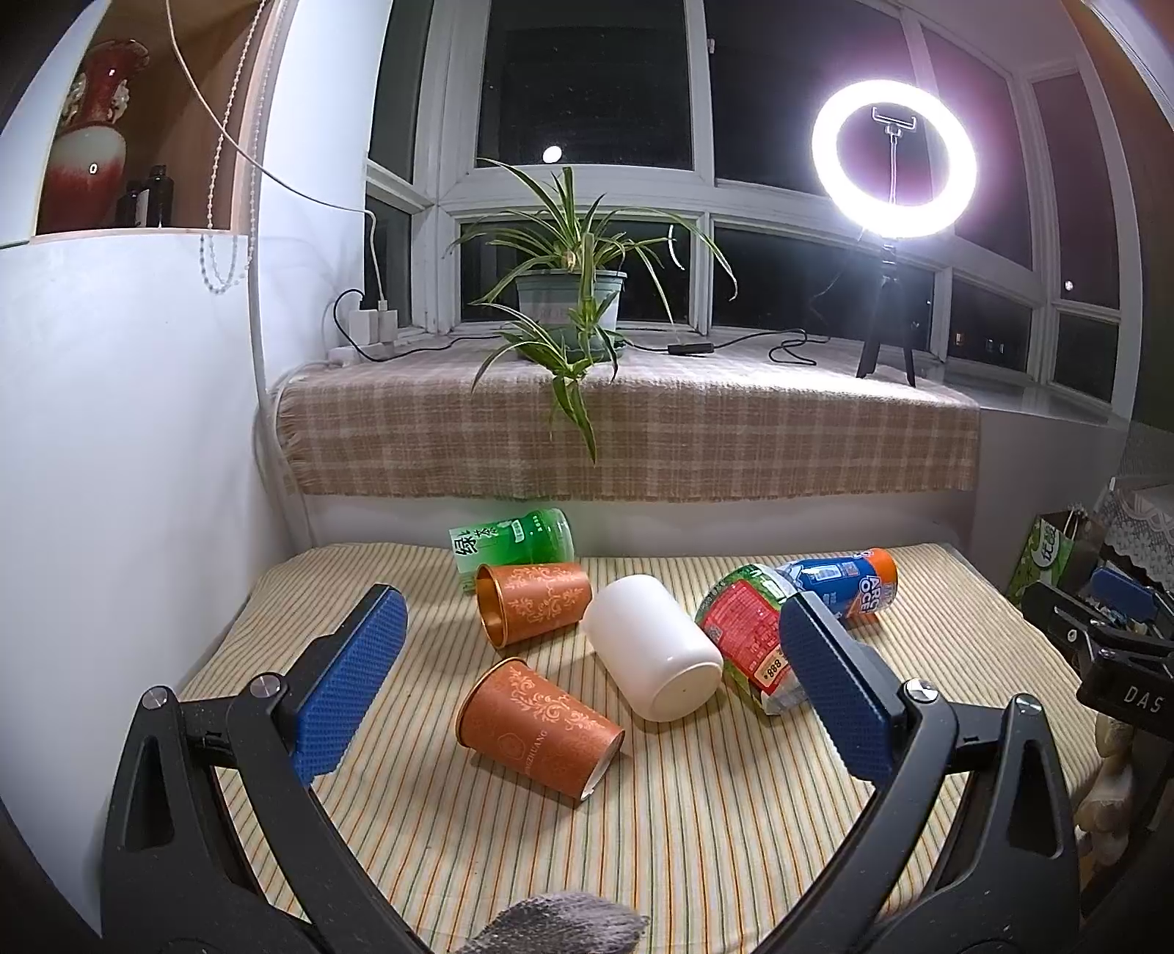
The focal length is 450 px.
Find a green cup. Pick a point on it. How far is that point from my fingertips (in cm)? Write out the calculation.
Where the fingertips would meet: pixel (587, 583), depth ~ 13.1 cm
Green cup: pixel (536, 538), depth ~ 42.5 cm
Ahead = object depth - fingertip depth = 42.5 - 13.1 = 29.4 cm
Right of the fingertips ~ -5.0 cm
Down from the fingertips ~ 3.5 cm
Total distance = sqrt(ahead**2 + right**2 + down**2) = sqrt(29.4**2 + (-5.0)**2 + 3.5**2) = 30.0 cm
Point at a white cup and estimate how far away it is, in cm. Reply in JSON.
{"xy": [666, 667], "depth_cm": 25.8}
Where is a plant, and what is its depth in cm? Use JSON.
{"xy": [569, 240], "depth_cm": 51.0}
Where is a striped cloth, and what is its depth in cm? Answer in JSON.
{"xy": [723, 809], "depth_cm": 20.9}
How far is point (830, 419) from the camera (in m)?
0.46
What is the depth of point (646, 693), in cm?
26.0
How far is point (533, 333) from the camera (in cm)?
39.4
